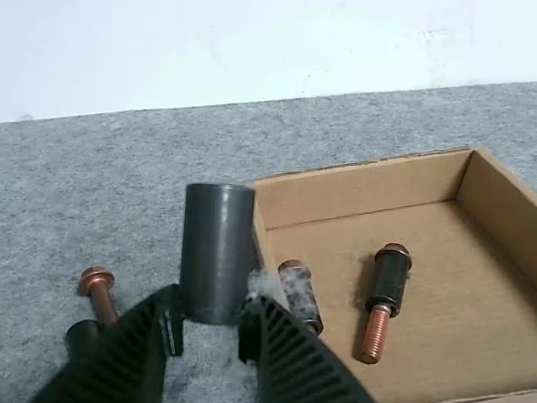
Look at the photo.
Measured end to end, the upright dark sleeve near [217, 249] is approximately 3.7 cm.
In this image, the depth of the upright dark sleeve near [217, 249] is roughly 12.0 cm.
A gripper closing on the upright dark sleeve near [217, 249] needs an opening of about 1.9 cm.
